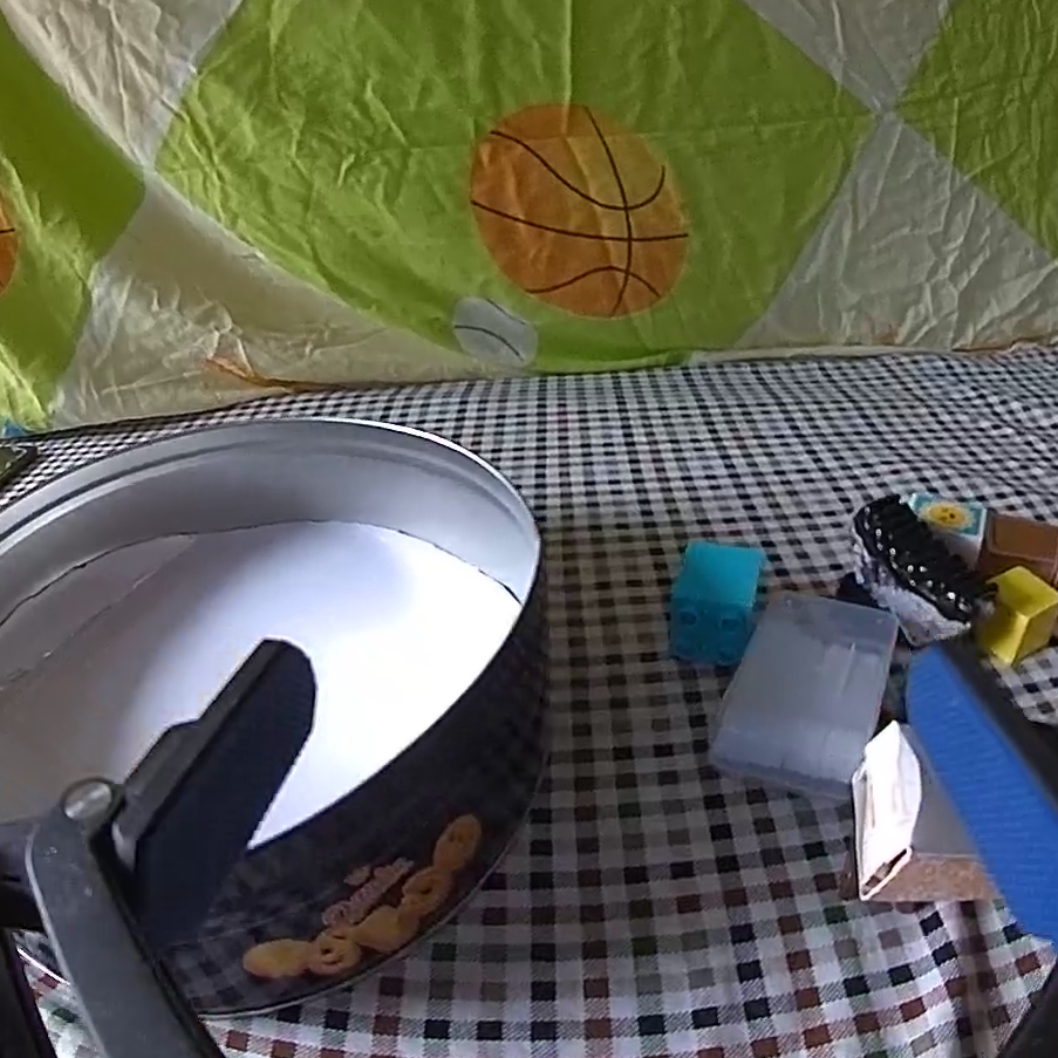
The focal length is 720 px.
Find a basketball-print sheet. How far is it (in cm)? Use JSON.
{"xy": [234, 18], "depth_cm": 37.4}
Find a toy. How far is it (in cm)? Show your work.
Pixel: (717, 584)
Edges: (701, 662), (724, 544)
Apparent size = √((724 − 701)² + (662 − 544)²) = 120 px
True size ≈ 4.8 cm
Depth = focal length × true size / apparent size = 720 × 4.8 / 120 = 28.8 cm
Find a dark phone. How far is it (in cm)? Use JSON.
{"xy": [7, 462], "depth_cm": 41.6}
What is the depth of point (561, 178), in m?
0.471
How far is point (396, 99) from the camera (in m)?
0.425
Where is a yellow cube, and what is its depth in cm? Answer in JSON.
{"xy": [1023, 615], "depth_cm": 24.5}
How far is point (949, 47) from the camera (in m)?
0.469
